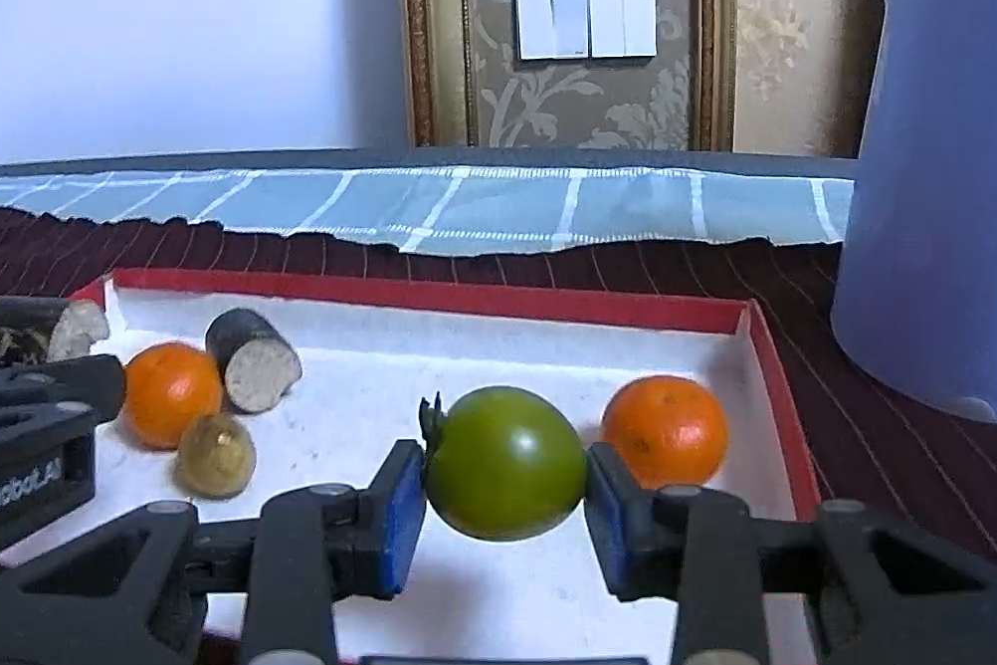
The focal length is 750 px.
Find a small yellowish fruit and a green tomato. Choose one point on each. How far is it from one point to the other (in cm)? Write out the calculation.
Small yellowish fruit: pixel (217, 457), depth ~ 23.5 cm
Green tomato: pixel (505, 476), depth ~ 12.9 cm
Gap across the image ~ 10.1 cm
Depth gap = 23.5 - 12.9 = 10.6 cm
Distance = sqrt(gap across the image**2 + depth gap**2) = sqrt(10.1**2 + 10.6**2) = 14.6 cm
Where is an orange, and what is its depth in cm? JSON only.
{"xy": [171, 392], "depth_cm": 26.0}
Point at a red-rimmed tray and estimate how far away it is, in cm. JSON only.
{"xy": [777, 381], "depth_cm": 25.0}
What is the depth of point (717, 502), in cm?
9.5
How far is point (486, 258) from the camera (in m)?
0.424
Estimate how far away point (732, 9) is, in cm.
87.9
